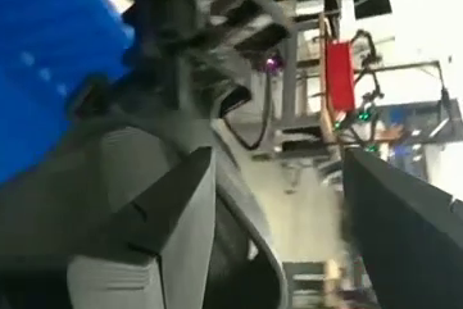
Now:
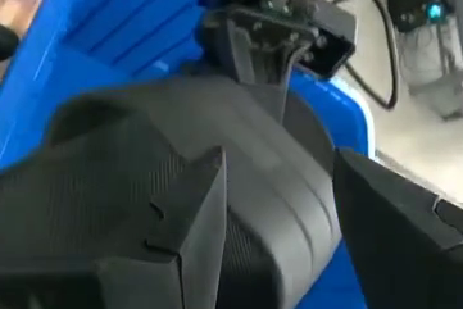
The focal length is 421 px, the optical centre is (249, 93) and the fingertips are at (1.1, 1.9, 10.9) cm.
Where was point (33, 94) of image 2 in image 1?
out of view
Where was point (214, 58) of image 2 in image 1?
[150, 84]
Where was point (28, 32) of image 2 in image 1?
out of view
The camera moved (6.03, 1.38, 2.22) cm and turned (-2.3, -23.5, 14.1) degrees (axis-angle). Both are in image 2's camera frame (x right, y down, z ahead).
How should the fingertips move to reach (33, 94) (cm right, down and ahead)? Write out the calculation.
Match in image 1: out of view, so can't triangulate
Depth ≈ 28.4 cm
Right of the camera = (x − centre x) × depth ÷ focal length = (33 − 249) × 28.4 ÷ 421 = -14.6 cm
Down from the camera = (y − centre y) × depth ÷ focal length = (94 − 93) × 28.4 ÷ 421 = 0.1 cm
Offset = (right, down, depth) − fingertips = (-14.6, 0.1, 28.4) − (1.1, 1.9, 10.9) = (-15.7, -1.8, 17.5) cm
Would the fingertips close on that exact spot? no
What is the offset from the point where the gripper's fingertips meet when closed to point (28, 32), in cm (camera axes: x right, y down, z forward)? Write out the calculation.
Match in image 1: out of view, so can't triangulate
Depth ≈ 29.3 cm
Right of the camera = (x − centre x) × depth ÷ focal length = (28 − 249) × 29.3 ÷ 421 = -15.4 cm
Down from the camera = (y − centre y) × depth ÷ focal length = (32 − 93) × 29.3 ÷ 421 = -4.2 cm
Offset = (right, down, depth) − fingertips = (-15.4, -4.2, 29.3) − (1.1, 1.9, 10.9) = (-16.5, -6.1, 18.4) cm
Would the fingertips close on that exact spot? no
